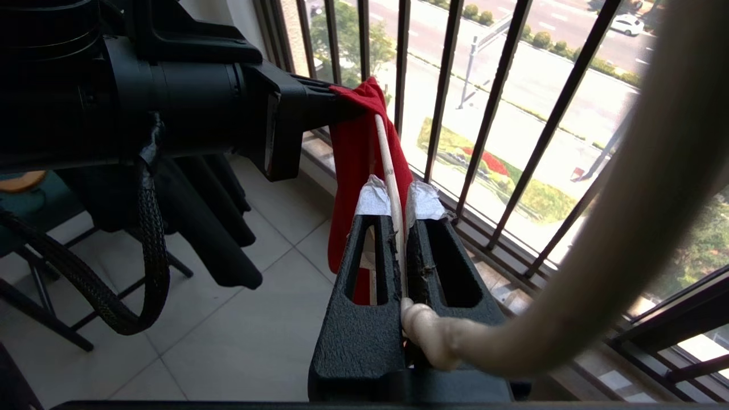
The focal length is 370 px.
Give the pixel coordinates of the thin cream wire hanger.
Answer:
(390, 165)

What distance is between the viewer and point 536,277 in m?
0.997

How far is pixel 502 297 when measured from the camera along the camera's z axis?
1018 mm
